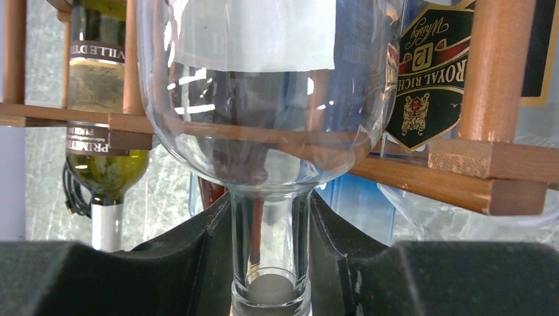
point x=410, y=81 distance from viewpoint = 14.3 cm
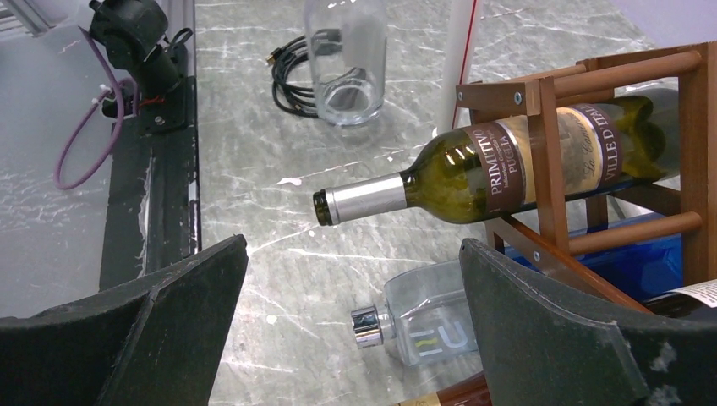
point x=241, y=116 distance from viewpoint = 54.9 cm
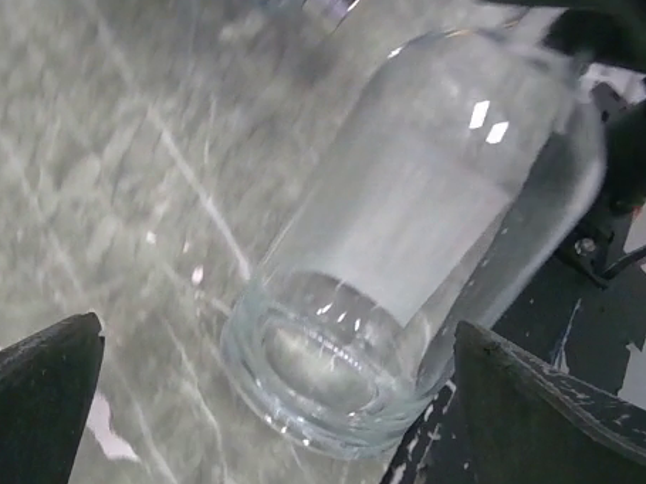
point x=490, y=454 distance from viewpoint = 12.0 cm
